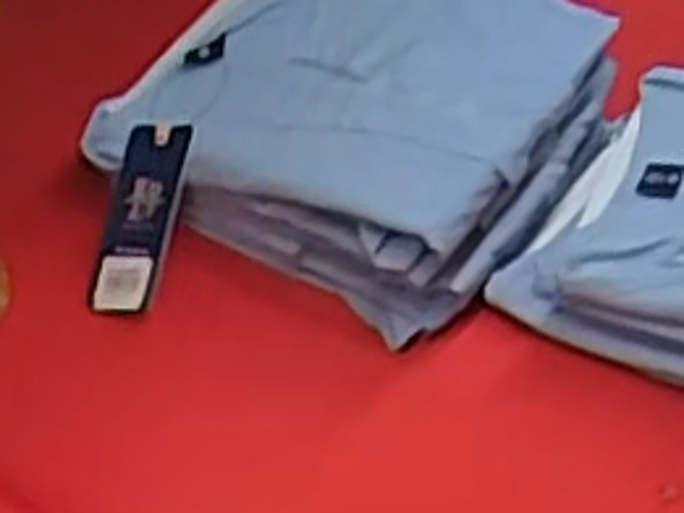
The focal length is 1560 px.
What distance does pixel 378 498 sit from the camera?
85.1 centimetres

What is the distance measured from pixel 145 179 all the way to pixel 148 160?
1.3 centimetres

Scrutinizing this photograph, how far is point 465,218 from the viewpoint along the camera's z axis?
881mm

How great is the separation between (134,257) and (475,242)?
0.683 feet

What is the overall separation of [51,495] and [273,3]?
0.361m

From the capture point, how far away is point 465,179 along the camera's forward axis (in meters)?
0.882

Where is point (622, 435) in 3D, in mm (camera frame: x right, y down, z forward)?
(157, 101, 866)

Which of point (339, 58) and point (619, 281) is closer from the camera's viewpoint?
point (619, 281)

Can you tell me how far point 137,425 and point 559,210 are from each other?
0.977 ft

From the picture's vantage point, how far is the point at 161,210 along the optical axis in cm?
96.2

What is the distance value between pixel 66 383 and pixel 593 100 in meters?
0.371

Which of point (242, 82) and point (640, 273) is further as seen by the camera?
point (242, 82)

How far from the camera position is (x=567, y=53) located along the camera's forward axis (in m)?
0.946

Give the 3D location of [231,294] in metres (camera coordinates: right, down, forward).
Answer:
(-0.066, 0.023, 0.944)

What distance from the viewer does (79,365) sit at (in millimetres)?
918

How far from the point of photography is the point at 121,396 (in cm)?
89.9

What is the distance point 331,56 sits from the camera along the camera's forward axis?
0.984 metres

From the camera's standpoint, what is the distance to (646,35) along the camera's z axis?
3.729 ft

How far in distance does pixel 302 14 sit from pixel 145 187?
0.157 meters

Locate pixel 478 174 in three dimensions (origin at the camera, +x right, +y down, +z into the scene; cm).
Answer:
(7.8, -4.7, 88.6)
